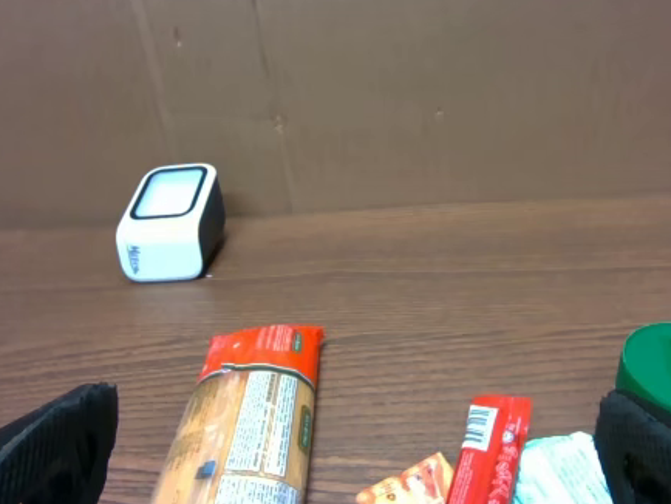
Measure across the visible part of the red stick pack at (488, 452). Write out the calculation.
True span ≈ 2.9 cm
Opposite edges: (460, 446), (518, 460)
Span in pixels = √((518 − 460)² + (460 − 446)²) = 60 px
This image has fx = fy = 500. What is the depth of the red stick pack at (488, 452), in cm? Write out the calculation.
Distance from the camera = focal length × true span ÷ span in pixels = 500 × 2.9 ÷ 60 = 24.2 cm
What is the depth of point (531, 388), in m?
0.338
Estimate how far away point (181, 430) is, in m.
0.307
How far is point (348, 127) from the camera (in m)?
0.606
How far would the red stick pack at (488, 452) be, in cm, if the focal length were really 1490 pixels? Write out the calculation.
Distance from the camera = focal length × true span ÷ span in pixels = 1490 × 2.9 ÷ 60 = 72.0 cm
